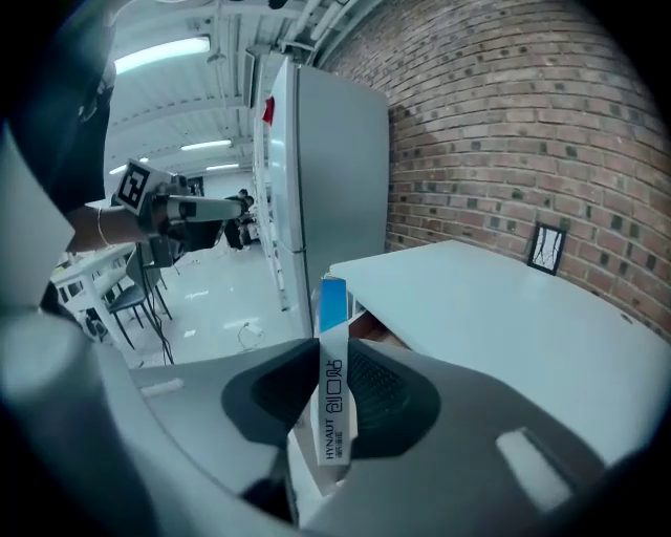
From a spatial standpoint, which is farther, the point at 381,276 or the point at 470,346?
the point at 381,276

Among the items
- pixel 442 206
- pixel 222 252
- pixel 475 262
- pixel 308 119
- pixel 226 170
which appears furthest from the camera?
pixel 226 170

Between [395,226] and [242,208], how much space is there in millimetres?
862

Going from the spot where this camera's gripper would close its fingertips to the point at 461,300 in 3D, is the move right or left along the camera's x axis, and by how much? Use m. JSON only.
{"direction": "right", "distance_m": 0.232}

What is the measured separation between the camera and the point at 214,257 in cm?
273.5

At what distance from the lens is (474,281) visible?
0.288m

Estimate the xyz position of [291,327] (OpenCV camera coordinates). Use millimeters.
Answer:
(-353, 532, 1207)

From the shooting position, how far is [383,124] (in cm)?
65.5

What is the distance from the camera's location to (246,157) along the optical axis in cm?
409.8

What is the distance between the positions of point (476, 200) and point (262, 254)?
10.094 ft

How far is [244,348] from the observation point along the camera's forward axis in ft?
3.221

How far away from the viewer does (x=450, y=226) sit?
2.003ft

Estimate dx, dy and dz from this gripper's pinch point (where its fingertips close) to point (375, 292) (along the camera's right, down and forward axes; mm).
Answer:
(79, 0, 168)

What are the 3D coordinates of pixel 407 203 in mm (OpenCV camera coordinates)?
(391, -318, 793)

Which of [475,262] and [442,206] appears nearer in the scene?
[475,262]

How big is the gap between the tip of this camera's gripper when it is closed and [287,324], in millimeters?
1288

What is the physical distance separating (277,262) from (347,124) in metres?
1.069

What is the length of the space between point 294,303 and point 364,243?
53.5 centimetres

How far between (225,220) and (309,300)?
24.43 inches

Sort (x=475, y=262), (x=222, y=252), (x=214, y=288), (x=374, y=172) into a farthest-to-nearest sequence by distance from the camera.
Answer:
(x=222, y=252)
(x=214, y=288)
(x=374, y=172)
(x=475, y=262)

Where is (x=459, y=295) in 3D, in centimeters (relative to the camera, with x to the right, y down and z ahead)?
(23.2, 6.2, 24.9)

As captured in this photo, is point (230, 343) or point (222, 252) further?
point (222, 252)

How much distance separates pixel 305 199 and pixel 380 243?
504mm

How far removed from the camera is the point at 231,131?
9.933 feet

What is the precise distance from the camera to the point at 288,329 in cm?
118.8

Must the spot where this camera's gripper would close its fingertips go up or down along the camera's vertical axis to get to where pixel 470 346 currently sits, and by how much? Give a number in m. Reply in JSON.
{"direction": "down", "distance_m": 0.052}

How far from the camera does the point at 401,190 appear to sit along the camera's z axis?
806 millimetres
